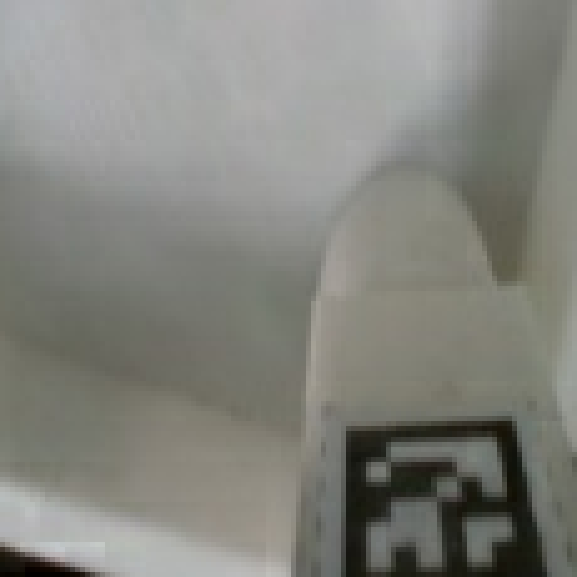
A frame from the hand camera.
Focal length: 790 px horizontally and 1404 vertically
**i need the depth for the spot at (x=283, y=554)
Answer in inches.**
5.4 in

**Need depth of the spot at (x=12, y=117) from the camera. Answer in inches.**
5.7 in

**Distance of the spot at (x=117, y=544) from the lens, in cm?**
13.6 cm

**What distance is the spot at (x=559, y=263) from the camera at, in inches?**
5.1 in

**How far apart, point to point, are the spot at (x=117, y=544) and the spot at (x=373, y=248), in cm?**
5.1 cm

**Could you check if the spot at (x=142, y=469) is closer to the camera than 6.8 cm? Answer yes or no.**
No

